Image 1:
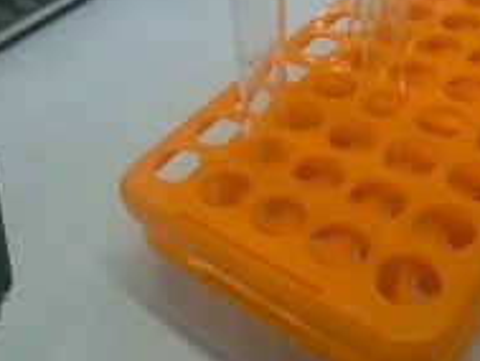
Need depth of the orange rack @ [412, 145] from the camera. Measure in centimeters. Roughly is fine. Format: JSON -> {"estimate_cm": 19}
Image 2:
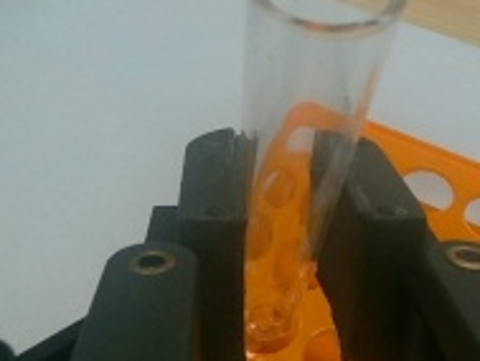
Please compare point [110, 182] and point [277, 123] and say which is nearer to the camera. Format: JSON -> {"estimate": "point [277, 123]"}
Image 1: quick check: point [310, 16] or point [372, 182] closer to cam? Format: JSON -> {"estimate": "point [372, 182]"}
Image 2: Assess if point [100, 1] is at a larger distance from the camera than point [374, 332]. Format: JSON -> {"estimate": true}
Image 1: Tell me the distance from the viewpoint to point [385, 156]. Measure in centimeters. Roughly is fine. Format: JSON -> {"estimate_cm": 19}
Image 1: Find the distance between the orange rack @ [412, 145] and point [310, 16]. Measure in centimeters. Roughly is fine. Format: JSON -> {"estimate_cm": 20}
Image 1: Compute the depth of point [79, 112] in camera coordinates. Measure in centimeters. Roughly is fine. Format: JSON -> {"estimate_cm": 32}
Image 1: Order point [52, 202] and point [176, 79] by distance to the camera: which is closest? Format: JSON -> {"estimate": "point [52, 202]"}
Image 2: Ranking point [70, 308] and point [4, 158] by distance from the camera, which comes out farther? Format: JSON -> {"estimate": "point [4, 158]"}
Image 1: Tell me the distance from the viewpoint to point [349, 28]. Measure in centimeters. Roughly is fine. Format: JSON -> {"estimate_cm": 24}
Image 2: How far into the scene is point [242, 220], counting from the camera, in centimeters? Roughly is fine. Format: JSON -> {"estimate_cm": 8}
